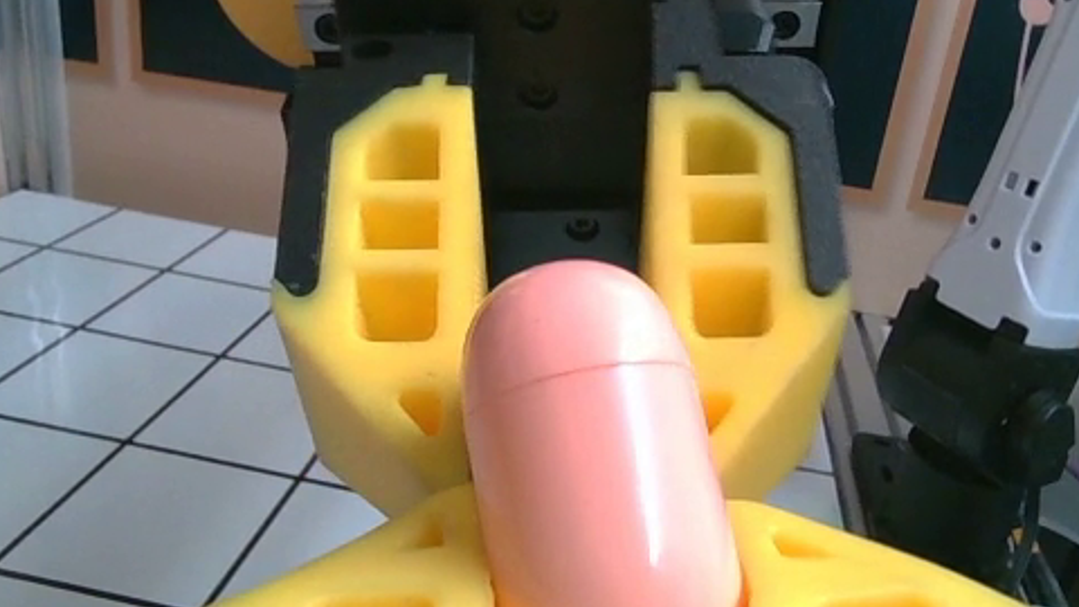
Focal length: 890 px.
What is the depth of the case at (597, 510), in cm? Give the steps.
Physical span ≈ 2.0 cm
Opposite edges: (481, 530), (720, 489)
Apparent span = √((720 − 481)² + (530 − 489)²) = 242 px
Distance = focal length × physical span / apparent span = 890 × 2.0 / 242 = 7.4 cm
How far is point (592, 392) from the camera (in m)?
0.072
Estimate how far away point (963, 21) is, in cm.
69.1
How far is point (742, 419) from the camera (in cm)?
10.7
